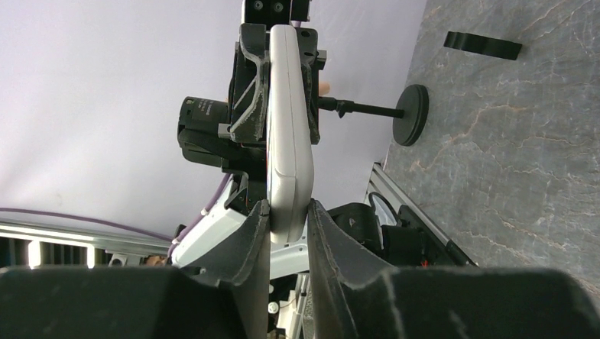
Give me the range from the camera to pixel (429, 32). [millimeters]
603mm

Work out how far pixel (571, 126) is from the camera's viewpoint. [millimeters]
294mm

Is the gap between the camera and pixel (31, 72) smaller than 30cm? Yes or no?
no

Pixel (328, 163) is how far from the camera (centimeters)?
78.2cm

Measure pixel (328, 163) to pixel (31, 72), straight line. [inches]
26.4in

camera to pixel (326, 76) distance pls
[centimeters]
71.5cm

